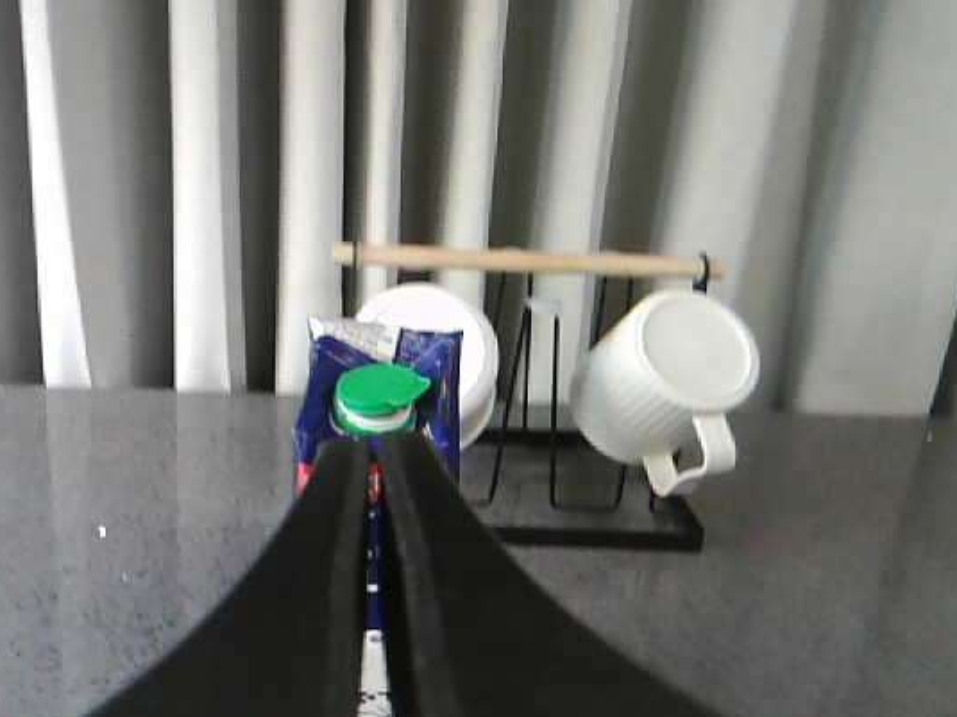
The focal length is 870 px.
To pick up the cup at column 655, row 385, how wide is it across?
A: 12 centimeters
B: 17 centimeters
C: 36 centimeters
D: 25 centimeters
A
